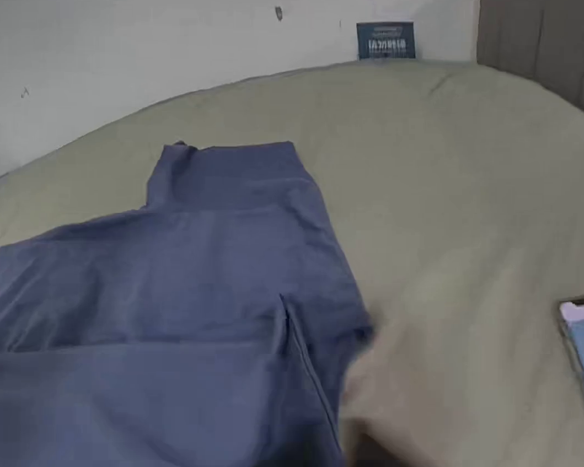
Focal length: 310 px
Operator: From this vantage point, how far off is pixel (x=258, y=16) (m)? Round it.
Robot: 0.84 m.
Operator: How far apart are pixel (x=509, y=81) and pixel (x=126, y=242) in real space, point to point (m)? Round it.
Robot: 0.79 m.
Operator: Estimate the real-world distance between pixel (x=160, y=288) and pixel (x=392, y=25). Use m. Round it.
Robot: 1.01 m.
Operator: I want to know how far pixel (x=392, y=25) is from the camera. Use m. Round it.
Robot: 0.85 m.
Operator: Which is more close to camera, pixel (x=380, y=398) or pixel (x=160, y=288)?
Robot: Pixel (x=380, y=398).
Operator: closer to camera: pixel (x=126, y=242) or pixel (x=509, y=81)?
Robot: Pixel (x=126, y=242).
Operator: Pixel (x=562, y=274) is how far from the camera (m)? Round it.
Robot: 0.21 m.
